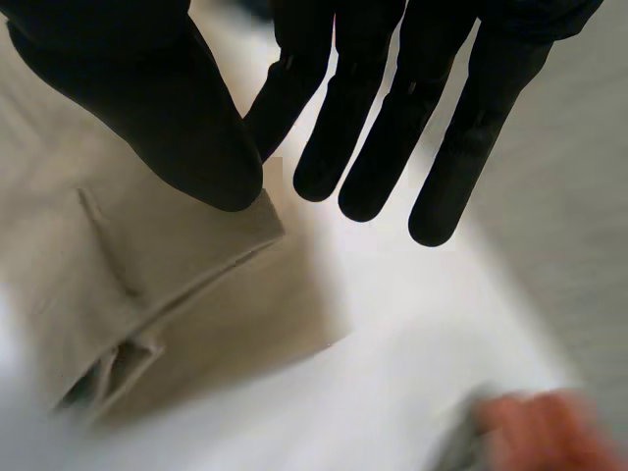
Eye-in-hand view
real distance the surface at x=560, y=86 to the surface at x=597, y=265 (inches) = 10.6
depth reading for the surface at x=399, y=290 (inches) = 17.6
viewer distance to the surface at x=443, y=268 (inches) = 20.6
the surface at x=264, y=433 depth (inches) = 10.8
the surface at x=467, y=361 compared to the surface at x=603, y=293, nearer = surface at x=467, y=361
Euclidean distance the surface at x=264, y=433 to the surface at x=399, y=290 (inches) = 9.1
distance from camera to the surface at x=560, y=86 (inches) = 22.0
